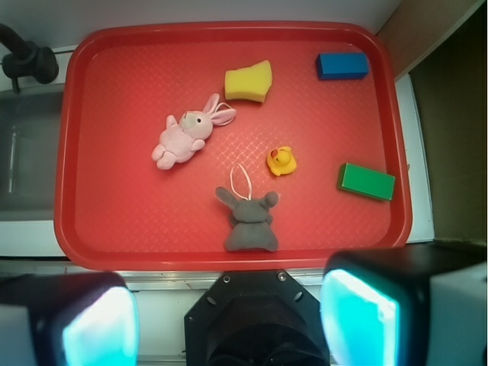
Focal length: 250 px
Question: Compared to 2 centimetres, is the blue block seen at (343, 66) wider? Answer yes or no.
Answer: Yes.

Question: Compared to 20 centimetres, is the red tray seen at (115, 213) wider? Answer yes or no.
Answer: Yes.

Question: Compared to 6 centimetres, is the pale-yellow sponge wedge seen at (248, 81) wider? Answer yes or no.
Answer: No.

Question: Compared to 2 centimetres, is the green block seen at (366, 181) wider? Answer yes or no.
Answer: Yes.

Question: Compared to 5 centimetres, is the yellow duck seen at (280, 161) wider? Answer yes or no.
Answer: No.

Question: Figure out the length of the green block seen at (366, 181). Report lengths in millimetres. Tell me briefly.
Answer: Taking its longest dimension, the green block seen at (366, 181) measures about 64 millimetres.

